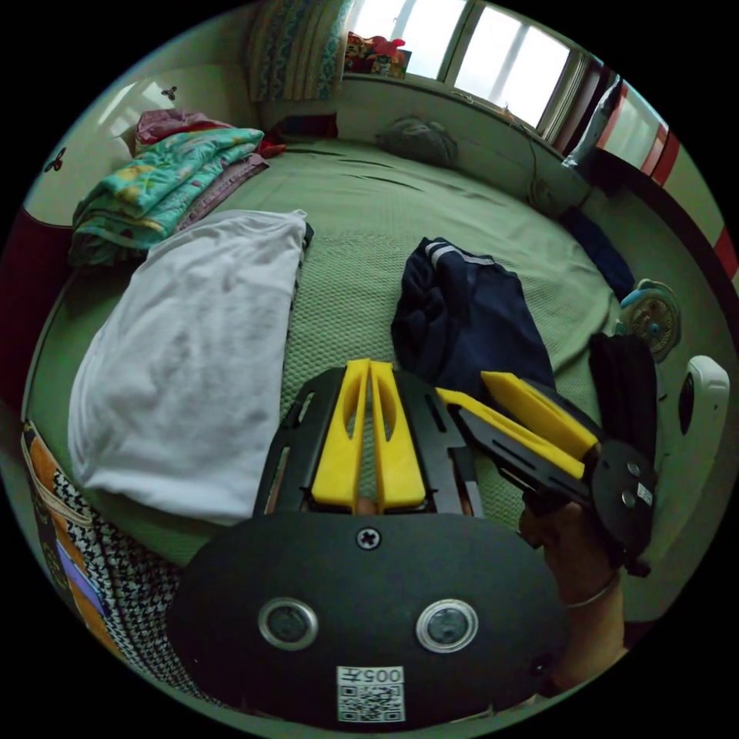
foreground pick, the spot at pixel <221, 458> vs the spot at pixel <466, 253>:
The spot at pixel <221, 458>
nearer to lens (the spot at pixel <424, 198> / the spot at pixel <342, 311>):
The spot at pixel <342, 311>
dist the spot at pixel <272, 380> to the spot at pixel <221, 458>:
8 cm
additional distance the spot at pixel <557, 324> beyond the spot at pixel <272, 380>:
15 cm
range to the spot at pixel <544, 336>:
29 cm
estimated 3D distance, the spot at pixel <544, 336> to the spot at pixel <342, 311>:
32 cm
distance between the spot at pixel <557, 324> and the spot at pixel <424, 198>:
41 cm
